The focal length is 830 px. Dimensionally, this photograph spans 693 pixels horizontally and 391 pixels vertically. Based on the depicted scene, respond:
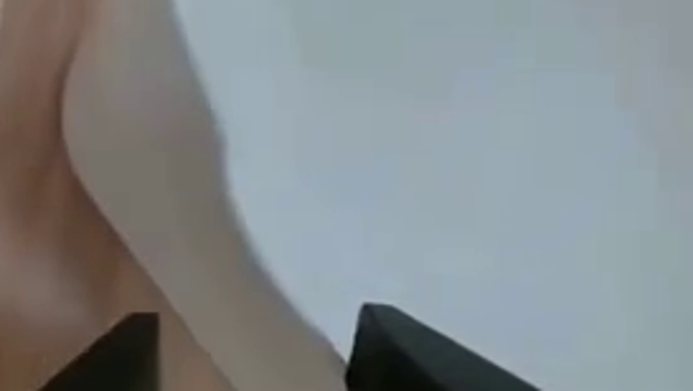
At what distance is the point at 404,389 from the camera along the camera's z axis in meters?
0.09

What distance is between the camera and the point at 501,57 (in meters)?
0.20

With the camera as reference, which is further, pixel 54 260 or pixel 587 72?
pixel 587 72

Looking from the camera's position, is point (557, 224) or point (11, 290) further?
point (557, 224)

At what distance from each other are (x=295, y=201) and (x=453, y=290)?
44 mm

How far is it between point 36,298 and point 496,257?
10.5cm

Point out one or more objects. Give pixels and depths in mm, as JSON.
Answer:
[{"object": "askew white basket", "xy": [577, 77], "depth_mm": 214}]

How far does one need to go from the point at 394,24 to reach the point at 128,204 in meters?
0.08

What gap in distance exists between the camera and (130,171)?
13.5 cm

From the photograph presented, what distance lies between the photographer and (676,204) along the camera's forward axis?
229 millimetres

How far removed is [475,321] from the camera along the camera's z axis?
0.19 m

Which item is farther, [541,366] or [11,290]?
[541,366]

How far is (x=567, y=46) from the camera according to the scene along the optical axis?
0.696 ft

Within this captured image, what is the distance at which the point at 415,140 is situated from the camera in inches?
7.31

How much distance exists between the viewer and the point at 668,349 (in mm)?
224

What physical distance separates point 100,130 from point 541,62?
0.376 ft

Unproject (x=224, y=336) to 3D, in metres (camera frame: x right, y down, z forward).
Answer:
(-0.022, 0.026, 0.148)

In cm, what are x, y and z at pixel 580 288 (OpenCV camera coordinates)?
(5.4, 2.2, 21.0)
